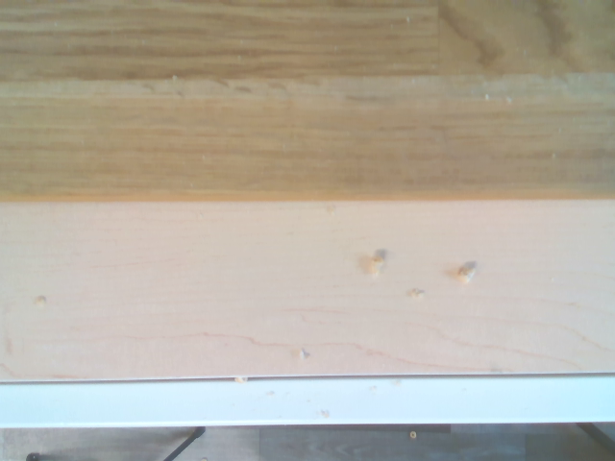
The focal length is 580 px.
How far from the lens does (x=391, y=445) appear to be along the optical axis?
2.388 feet
